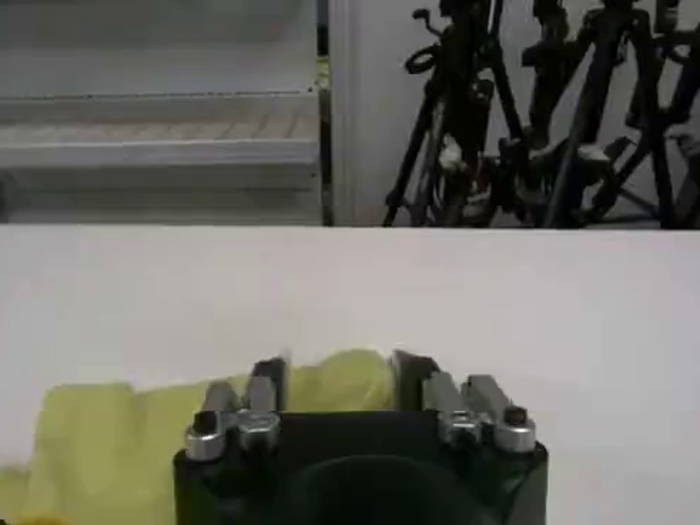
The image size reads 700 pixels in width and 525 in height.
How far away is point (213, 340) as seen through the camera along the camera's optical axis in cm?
24.6

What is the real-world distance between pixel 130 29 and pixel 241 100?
29.9cm

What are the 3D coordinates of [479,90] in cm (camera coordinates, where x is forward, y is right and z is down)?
(75.6, 20.4, -27.0)

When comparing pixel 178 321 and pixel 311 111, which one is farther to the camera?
pixel 311 111

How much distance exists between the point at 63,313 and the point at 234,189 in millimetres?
956

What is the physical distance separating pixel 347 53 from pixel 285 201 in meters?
0.380

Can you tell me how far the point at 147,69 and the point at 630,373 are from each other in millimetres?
1161

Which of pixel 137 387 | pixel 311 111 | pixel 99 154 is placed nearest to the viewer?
pixel 137 387

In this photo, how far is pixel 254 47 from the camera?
41.58 inches

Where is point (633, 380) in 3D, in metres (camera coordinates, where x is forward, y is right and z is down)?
(0.224, 0.133, 0.055)

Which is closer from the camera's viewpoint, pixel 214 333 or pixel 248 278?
pixel 214 333

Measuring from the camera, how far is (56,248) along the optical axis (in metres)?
0.333

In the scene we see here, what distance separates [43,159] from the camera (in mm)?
806

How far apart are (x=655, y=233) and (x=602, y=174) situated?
2.327 ft

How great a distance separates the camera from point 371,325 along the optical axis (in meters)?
0.257

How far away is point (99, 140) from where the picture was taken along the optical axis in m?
0.823

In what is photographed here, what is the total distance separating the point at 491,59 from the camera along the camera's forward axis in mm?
752

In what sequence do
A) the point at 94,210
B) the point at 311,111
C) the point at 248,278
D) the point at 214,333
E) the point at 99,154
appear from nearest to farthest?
the point at 214,333 < the point at 248,278 < the point at 99,154 < the point at 311,111 < the point at 94,210

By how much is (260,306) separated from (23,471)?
13.4cm

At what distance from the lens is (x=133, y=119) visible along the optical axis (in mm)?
947

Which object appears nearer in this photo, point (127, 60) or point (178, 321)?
point (178, 321)

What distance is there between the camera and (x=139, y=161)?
798 millimetres

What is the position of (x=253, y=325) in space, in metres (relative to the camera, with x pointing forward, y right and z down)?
(0.257, -0.053, 0.035)
